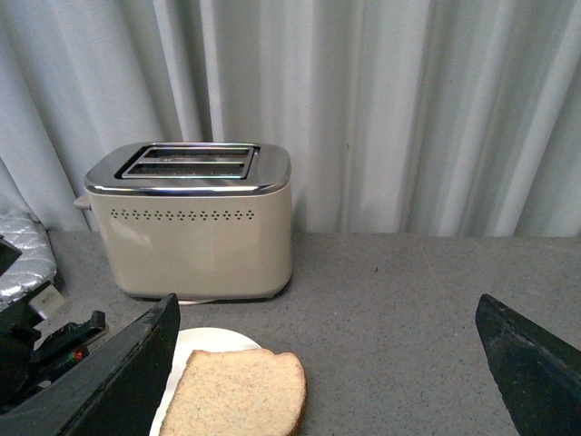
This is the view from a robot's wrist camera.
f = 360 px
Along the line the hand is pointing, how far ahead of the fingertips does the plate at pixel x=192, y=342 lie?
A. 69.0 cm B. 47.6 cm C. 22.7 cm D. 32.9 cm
C. 22.7 cm
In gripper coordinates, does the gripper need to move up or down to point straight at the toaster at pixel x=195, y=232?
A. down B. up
A. down
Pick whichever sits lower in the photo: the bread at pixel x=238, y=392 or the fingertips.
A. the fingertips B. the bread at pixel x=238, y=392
B. the bread at pixel x=238, y=392
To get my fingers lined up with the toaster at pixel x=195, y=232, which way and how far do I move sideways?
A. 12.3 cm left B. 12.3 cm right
A. 12.3 cm left
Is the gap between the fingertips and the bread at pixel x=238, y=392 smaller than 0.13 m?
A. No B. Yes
A. No
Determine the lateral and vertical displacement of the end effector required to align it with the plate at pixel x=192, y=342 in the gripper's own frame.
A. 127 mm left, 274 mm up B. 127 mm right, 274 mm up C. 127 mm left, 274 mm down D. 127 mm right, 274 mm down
C. 127 mm left, 274 mm down
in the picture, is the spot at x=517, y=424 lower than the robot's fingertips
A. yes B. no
A. yes
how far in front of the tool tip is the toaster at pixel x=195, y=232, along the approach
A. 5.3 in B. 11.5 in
B. 11.5 in
